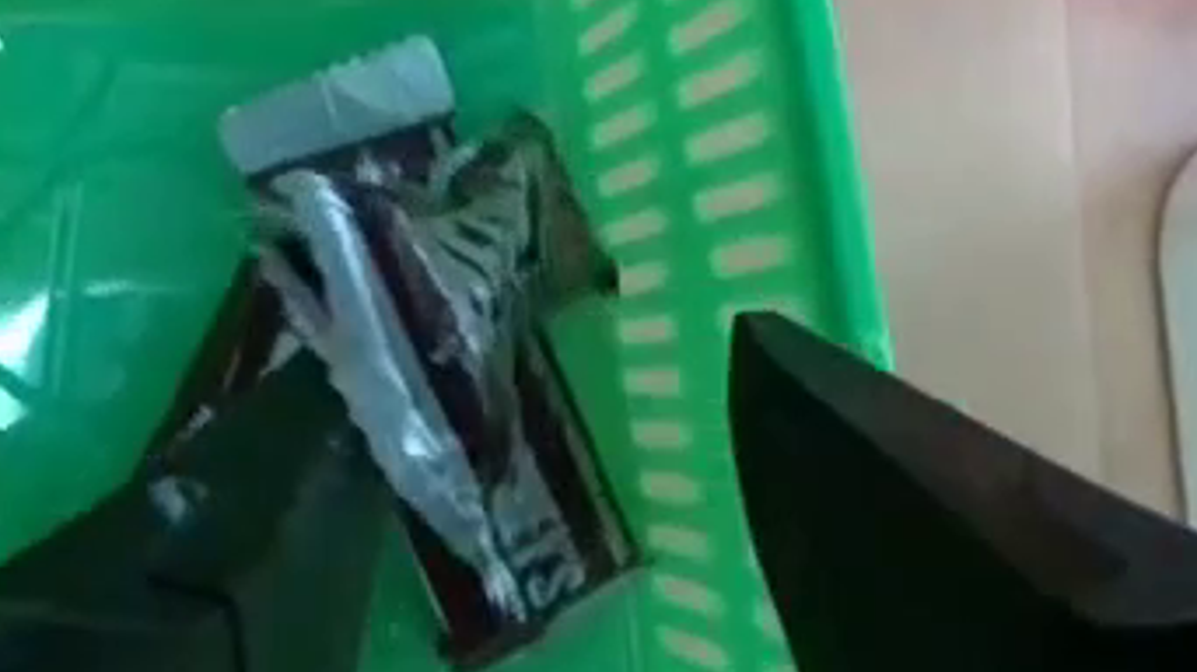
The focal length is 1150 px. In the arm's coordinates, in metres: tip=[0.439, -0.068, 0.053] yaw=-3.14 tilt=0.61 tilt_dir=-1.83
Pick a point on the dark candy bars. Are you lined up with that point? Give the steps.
Dark candy bars: at (411, 365)
Spot straight below the gripper: (509, 396)
Offset right in the image ~ -0.013 m
Offset up in the image ~ 0.003 m
Image right, in the arm's axes = (cos(yaw), sin(yaw)) = (cos(-3.14), sin(-3.14)) = (-1.000, -0.002)
Image up, in the arm's axes = (-sin(yaw), cos(yaw)) = (0.002, -1.000)
Move = offset right * image right + offset up * image up = -0.013 * (-1.000, -0.002) + 0.003 * (0.002, -1.000) = (0.013, -0.003) m
Goal = tip + move = (0.439, -0.068) + (0.013, -0.003) = (0.452, -0.071) m
Length of the move = sqrt(0.013**2 + (-0.003)**2) = 0.013 m
Lined up (within 0.02 m)? 0.013 < 0.02, so yes
